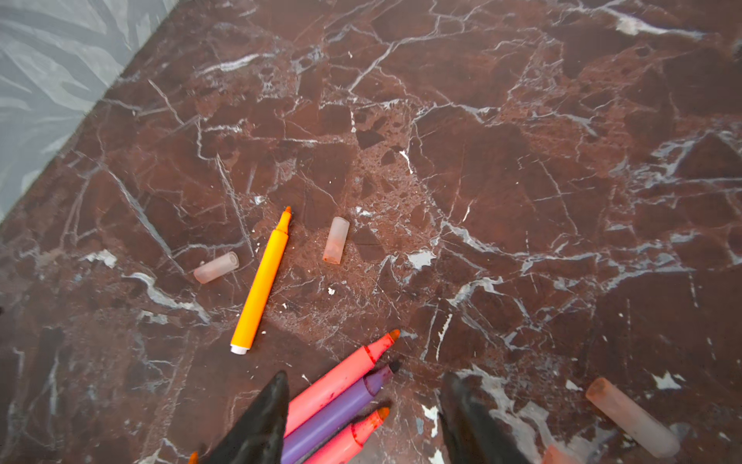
[request] If objects were handed over in order from the top of the image to the bottom, which of the loose orange pen at (264, 290) or the purple pen at (341, 405) would be handed over last?
[reply] The purple pen.
[request] From the camera's view, if a tape measure were pulled out from the loose orange pen at (264, 290) to reach the gripper, which way would it extend, left or right?
[reply] Right.
